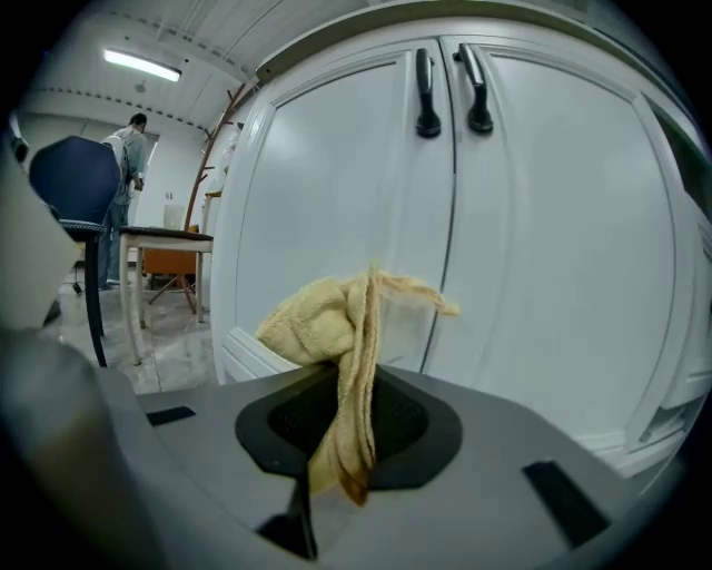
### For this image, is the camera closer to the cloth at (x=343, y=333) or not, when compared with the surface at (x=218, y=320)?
Yes.

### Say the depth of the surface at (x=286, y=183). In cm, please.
15.6 centimetres.

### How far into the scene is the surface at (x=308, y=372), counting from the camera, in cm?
8.8 centimetres.

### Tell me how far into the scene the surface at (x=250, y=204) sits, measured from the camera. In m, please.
0.187 metres.

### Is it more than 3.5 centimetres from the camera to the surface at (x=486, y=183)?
Yes.

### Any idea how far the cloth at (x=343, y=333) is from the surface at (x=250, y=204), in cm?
20.4 centimetres.

